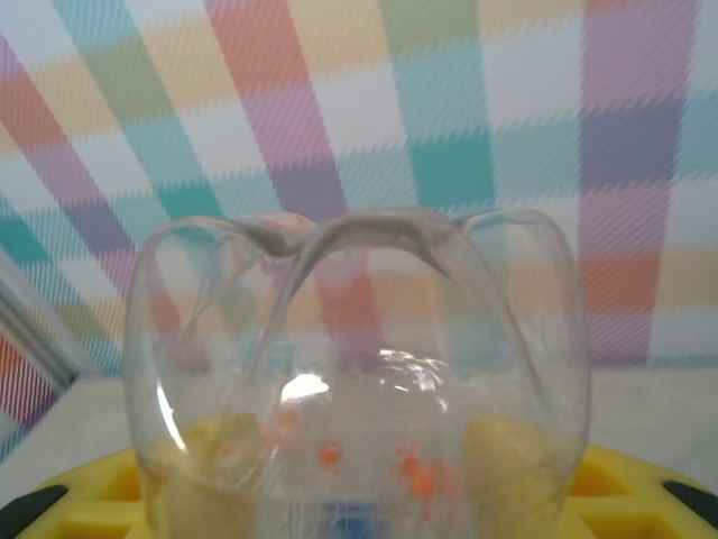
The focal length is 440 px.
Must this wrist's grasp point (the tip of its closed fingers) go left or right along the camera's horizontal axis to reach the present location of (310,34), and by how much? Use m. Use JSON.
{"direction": "left", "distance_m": 0.045}

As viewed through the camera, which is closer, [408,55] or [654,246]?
[408,55]

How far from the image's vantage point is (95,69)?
1.675 feet

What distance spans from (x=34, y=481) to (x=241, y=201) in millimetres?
553

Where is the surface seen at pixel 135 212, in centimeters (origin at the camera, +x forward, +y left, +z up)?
(62.6, 31.2, 8.3)

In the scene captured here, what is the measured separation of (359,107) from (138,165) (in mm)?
311

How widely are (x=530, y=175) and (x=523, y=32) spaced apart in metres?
0.144

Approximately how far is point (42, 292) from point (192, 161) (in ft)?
1.487

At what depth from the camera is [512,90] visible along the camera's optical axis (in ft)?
1.416

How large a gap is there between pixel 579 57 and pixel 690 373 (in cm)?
41.8

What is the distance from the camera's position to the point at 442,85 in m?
0.442

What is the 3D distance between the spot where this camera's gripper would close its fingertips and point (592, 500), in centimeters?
4.7

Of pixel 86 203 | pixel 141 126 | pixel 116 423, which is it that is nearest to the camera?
pixel 141 126

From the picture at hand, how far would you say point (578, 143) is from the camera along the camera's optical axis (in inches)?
17.62

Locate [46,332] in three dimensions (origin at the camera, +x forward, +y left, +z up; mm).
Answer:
(849, 597, -120)

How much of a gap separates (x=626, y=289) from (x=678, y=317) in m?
0.079

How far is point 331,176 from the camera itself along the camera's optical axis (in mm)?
528

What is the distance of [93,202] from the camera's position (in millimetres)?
631

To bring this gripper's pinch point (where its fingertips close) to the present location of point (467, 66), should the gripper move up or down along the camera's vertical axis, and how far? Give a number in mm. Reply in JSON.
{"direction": "up", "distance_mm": 234}

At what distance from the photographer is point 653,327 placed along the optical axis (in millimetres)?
558

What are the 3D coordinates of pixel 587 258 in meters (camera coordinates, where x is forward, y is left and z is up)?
(0.522, -0.278, 0.015)

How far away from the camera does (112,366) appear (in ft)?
2.851

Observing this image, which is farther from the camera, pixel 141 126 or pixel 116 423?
pixel 116 423

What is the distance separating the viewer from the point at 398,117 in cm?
47.0

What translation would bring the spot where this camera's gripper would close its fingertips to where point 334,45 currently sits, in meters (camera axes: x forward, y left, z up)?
(0.348, 0.020, 0.262)

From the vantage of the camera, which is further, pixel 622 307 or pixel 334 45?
pixel 622 307

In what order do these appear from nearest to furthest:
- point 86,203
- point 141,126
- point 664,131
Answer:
point 664,131, point 141,126, point 86,203
